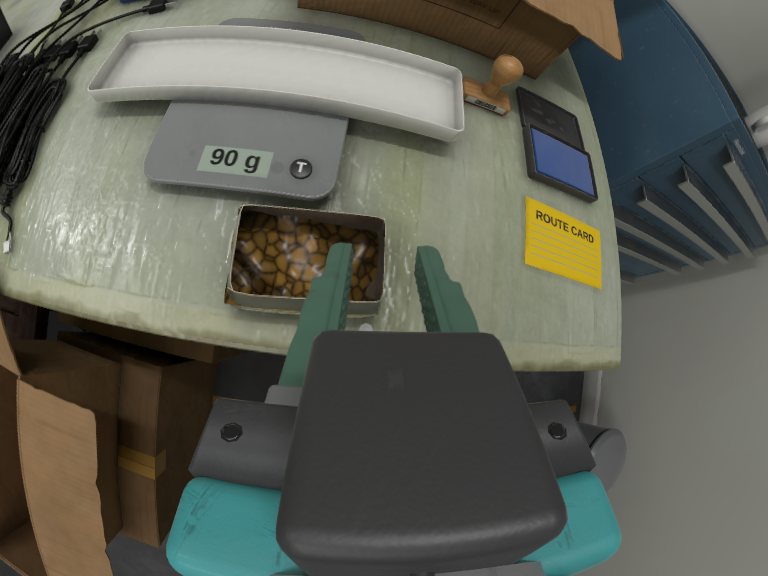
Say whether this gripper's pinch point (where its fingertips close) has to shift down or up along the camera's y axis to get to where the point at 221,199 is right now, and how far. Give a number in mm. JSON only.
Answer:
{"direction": "up", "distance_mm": 57}

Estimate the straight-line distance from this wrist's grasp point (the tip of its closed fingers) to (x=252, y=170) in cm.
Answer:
13.9

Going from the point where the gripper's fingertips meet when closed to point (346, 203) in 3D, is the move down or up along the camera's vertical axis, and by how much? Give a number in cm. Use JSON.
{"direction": "up", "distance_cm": 5.5}

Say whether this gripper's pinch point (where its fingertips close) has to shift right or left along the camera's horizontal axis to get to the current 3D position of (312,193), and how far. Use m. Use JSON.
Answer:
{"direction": "left", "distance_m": 0.055}

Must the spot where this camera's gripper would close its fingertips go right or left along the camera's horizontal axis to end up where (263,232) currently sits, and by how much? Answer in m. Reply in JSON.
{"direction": "left", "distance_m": 0.084}

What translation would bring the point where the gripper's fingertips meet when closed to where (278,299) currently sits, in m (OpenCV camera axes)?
(-0.063, 0.022, 0.018)

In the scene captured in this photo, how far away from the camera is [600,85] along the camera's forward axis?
1.466 ft

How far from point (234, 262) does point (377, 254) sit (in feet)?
0.352

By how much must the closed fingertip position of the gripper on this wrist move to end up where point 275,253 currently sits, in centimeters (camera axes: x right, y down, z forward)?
(-7.7, -0.9, 5.1)

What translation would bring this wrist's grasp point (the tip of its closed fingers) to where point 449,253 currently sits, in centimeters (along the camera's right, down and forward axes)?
(5.7, -1.5, 10.8)

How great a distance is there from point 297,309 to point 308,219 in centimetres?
6.8

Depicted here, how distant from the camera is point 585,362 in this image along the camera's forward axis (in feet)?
0.996

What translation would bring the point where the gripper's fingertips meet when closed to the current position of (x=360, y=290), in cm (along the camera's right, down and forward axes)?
(-1.8, 1.7, 8.0)

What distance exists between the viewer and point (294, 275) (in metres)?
0.225

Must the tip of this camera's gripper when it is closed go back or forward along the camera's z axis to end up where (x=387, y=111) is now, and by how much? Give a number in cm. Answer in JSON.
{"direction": "forward", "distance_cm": 7.0}

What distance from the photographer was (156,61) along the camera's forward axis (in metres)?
0.209

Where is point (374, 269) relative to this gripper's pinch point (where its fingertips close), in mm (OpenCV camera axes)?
(-7, 1, 82)

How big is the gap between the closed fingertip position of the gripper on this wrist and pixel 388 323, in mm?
96

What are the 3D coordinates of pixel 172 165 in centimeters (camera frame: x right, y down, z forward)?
(-17.1, -9.9, 20.7)

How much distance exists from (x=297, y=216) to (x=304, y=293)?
5.8 centimetres
